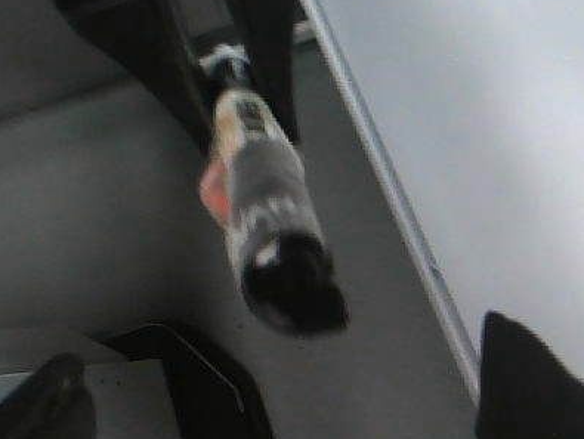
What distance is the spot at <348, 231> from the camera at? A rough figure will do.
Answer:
Roughly 46 in from the viewpoint.
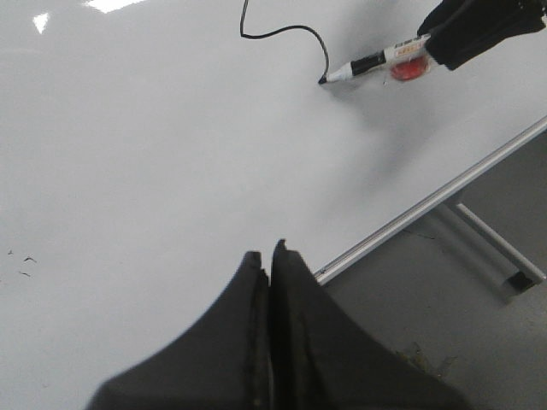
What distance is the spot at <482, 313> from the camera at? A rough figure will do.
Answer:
Roughly 45 in from the viewpoint.
